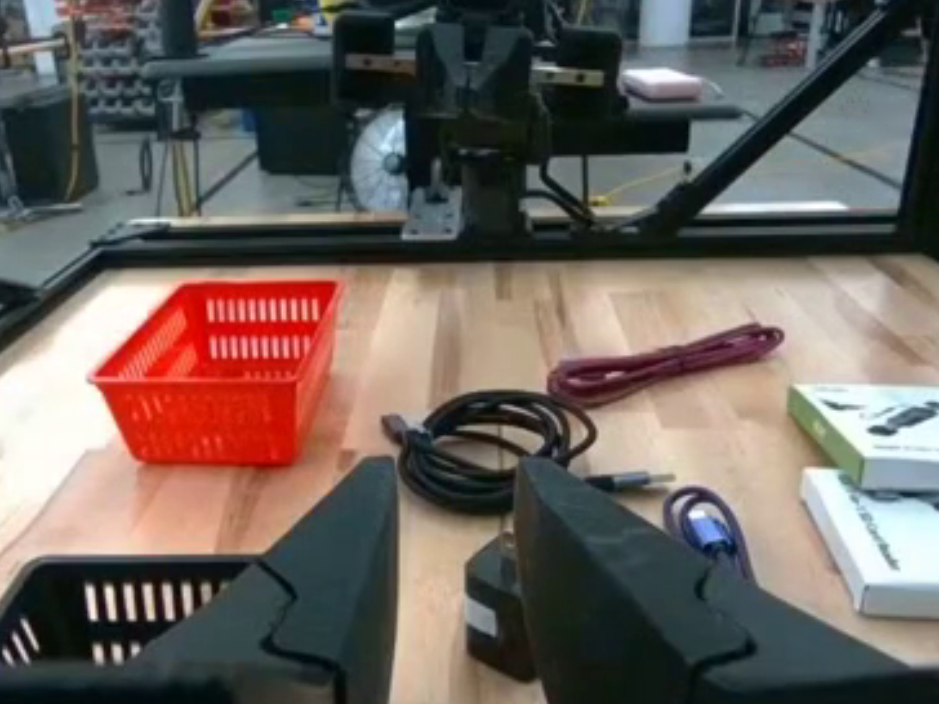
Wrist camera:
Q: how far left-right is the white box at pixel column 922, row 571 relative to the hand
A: 6.9 in to the right.
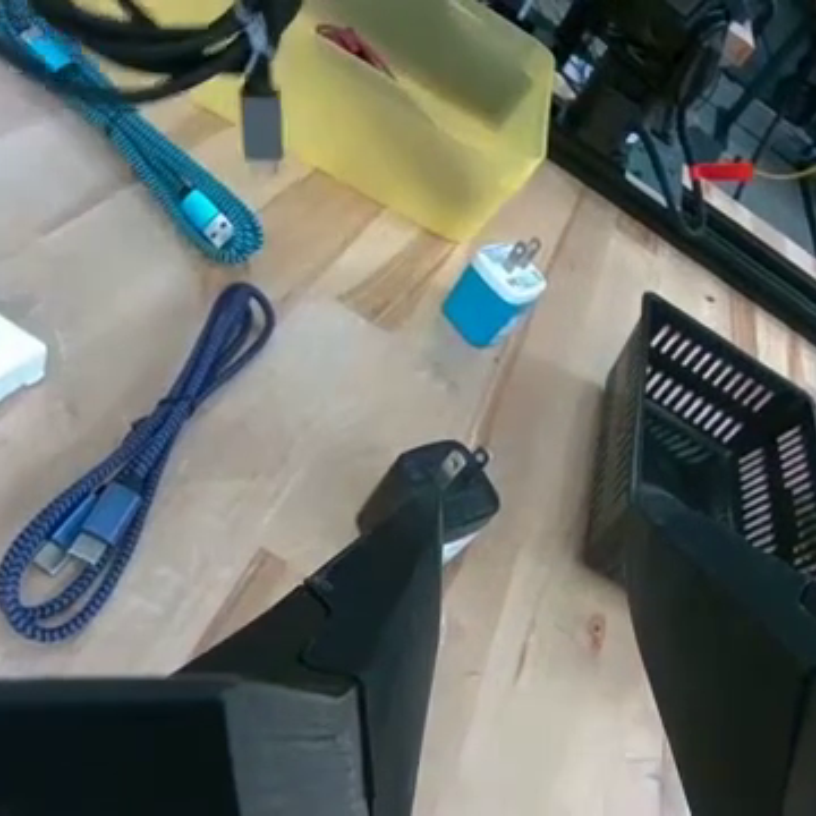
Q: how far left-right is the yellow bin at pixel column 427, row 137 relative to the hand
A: 1.4 in to the left.
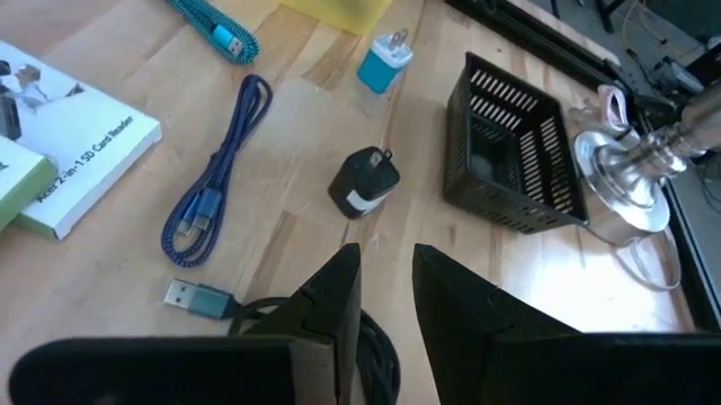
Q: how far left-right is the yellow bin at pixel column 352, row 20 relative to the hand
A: 0.7 in to the left.
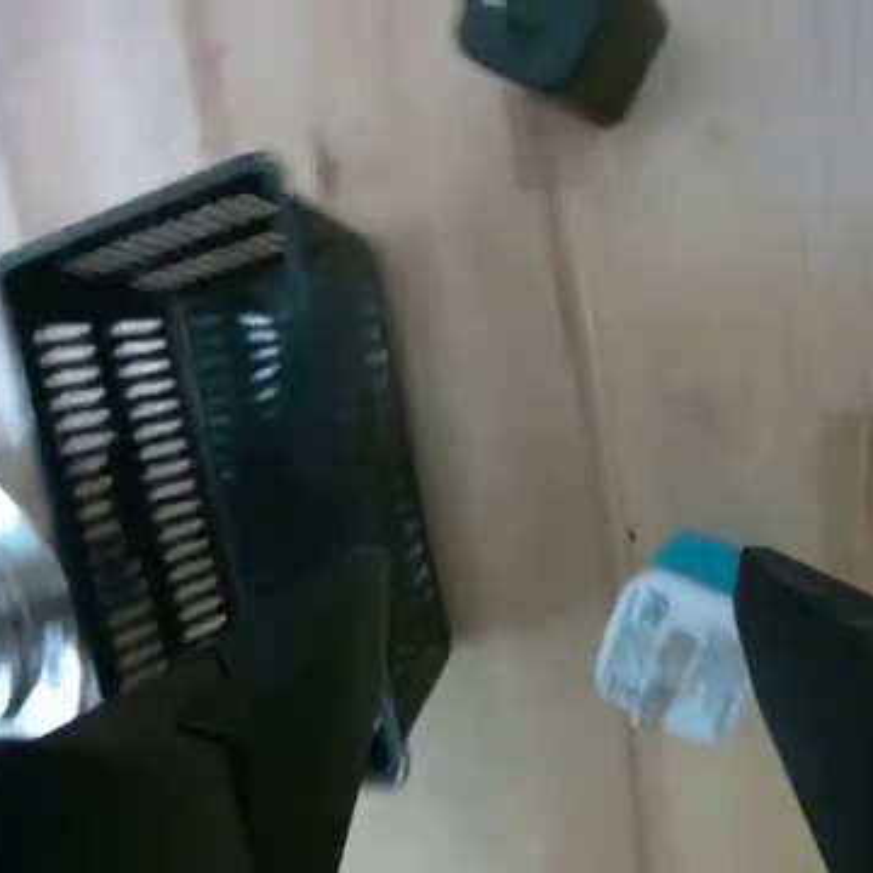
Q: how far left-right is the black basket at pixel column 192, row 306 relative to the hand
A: 4.4 in to the left.
